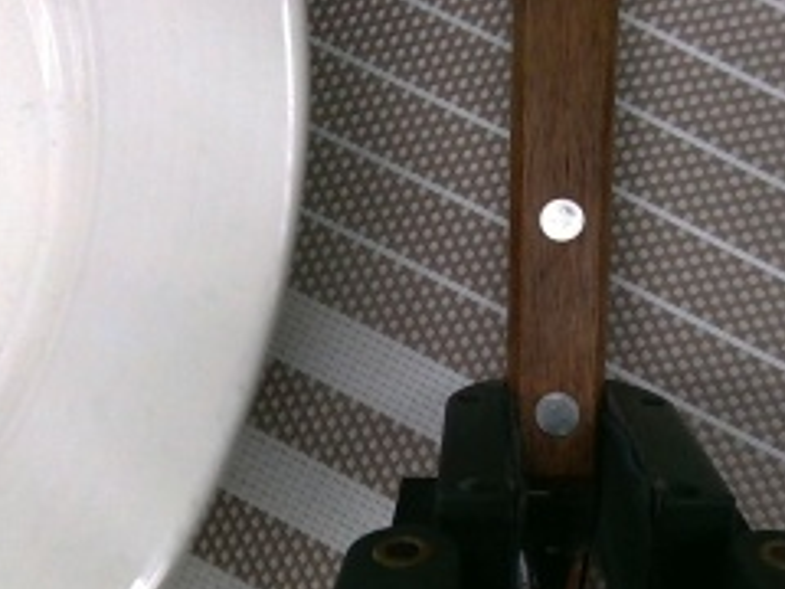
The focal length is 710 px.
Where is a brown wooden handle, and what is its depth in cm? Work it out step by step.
Location: (557, 37)
Edge pixels: (512, 234), (610, 236)
Size in the image = √((610 - 512)² + (236 - 234)²) = 98 px
Real size ≈ 1.2 cm
Depth = focal length × real size / size in the image = 710 × 1.2 / 98 = 8.7 cm
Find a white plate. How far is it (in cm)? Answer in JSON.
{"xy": [47, 139], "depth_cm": 10.8}
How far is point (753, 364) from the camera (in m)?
0.115
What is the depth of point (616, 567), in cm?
8.4
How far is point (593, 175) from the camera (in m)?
0.088
